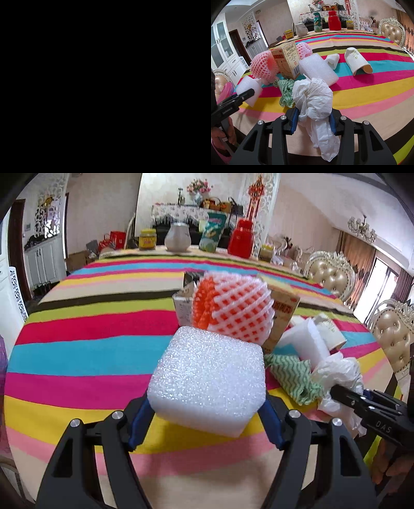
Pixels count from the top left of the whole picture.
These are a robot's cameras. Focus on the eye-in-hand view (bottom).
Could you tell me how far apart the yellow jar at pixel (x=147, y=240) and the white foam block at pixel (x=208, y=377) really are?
approximately 779 mm
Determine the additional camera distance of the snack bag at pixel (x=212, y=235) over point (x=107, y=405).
approximately 560 mm
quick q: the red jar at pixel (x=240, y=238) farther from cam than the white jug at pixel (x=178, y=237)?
yes
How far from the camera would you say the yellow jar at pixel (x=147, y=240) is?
approximately 608 mm
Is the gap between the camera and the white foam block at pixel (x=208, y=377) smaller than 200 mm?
yes
